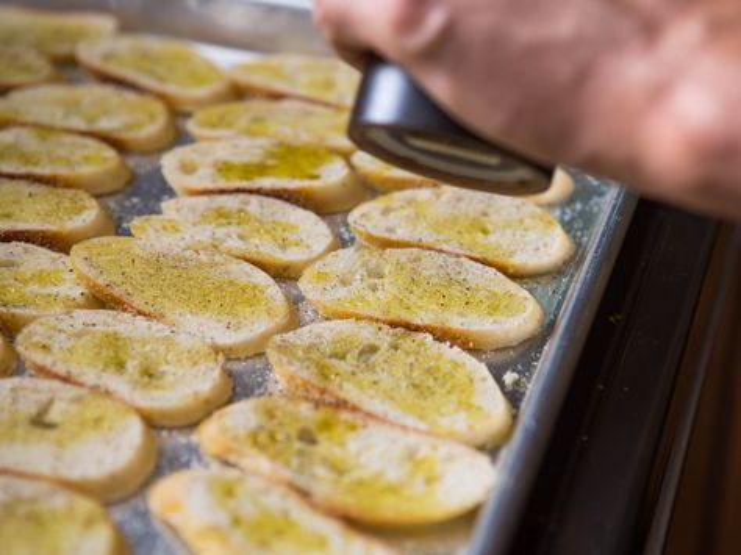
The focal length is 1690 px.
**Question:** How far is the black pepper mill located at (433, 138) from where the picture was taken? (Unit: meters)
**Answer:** roughly 0.470 meters

